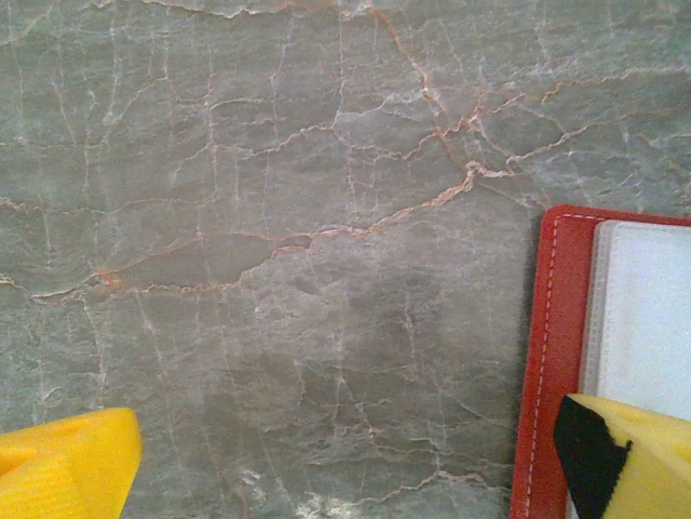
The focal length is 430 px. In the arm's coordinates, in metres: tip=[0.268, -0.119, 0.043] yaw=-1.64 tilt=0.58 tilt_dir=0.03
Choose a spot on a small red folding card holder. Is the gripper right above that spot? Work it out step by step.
Small red folding card holder: pixel (567, 233)
Spot straight below the gripper: (354, 389)
Offset right in the picture ≈ 0.063 m
Offset up in the picture ≈ 0.045 m
Picture right, in the arm's axes = (cos(yaw), sin(yaw)) = (cos(-1.64), sin(-1.64)) = (-0.069, -0.998)
Picture up, in the arm's axes = (-sin(yaw), cos(yaw)) = (0.998, -0.069)
Move = offset right × picture right + offset up × picture up = 0.063 × (-0.069, -0.998) + 0.045 × (0.998, -0.069) = (0.041, -0.066) m
Target = tip + move = (0.268, -0.119) + (0.041, -0.066) = (0.309, -0.185) m
Distance to move = √(0.041² + (-0.066)²) = 0.078 m
Lined up (within 0.02 m)? 0.078 ≥ 0.02, so no
